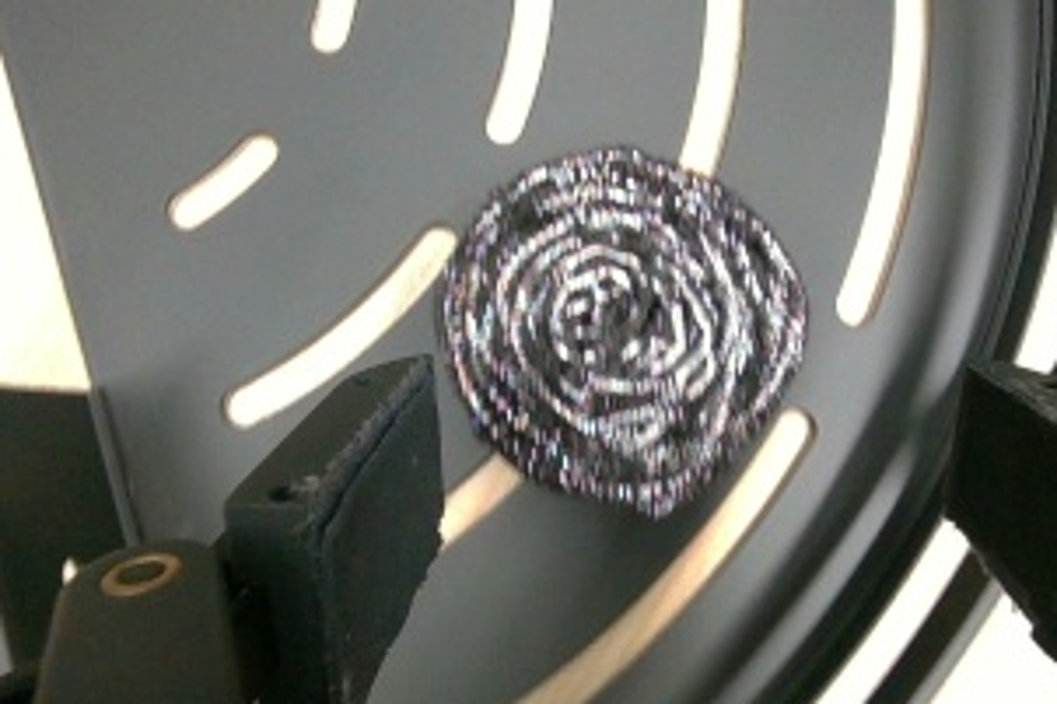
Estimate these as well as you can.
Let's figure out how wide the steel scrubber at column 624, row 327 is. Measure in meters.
0.055

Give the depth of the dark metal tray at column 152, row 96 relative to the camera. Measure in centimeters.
15.4

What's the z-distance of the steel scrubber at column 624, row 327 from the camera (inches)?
4.5

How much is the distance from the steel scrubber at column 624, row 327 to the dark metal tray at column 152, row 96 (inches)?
4.6

